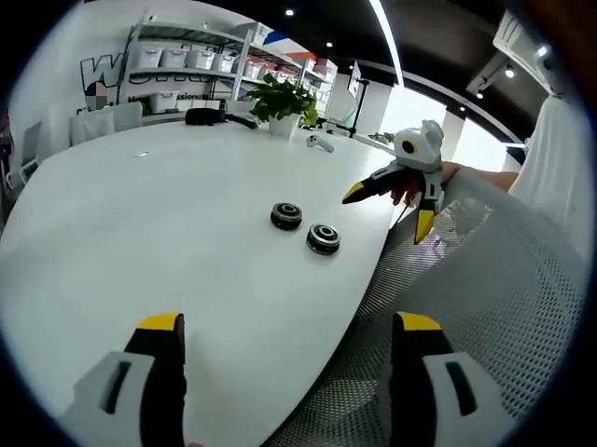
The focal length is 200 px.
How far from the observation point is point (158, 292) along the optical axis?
0.139 metres

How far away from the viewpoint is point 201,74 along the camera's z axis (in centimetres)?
187.3

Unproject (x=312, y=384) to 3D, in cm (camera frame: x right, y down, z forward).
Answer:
(1.3, 11.8, 11.2)

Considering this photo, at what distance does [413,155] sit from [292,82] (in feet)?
11.998

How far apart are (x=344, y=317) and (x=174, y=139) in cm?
72.2

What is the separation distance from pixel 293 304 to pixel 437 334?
0.127 m

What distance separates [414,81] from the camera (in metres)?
3.494

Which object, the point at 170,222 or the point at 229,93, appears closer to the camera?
the point at 170,222

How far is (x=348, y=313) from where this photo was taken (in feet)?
0.569

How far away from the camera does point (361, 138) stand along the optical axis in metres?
3.102

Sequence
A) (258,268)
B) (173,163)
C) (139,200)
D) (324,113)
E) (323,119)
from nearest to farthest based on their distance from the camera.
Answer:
(258,268) < (139,200) < (173,163) < (323,119) < (324,113)

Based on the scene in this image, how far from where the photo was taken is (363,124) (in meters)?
4.869

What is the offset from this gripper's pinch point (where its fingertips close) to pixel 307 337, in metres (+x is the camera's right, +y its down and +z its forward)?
(0.007, 0.034, 0.030)

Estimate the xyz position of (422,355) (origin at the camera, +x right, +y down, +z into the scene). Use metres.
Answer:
(0.053, 0.054, 0.055)

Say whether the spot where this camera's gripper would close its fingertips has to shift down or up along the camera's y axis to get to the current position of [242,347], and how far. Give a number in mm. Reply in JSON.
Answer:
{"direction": "down", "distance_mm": 34}

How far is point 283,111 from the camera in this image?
778 millimetres

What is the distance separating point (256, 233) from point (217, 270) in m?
0.077

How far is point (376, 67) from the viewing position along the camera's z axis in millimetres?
3587

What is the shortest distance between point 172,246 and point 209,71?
245.3 cm

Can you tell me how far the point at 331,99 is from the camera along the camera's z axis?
4.937 metres

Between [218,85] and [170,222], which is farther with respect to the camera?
[218,85]

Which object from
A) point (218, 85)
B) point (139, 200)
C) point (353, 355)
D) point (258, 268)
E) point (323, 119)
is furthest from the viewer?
point (218, 85)

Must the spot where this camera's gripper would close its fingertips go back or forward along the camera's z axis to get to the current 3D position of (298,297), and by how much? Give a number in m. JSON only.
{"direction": "forward", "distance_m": 0.063}

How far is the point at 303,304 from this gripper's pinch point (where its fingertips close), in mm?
59

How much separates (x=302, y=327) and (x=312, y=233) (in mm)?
117

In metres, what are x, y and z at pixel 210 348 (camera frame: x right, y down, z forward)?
(-0.063, 0.092, 0.117)

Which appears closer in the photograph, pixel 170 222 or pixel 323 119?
pixel 170 222
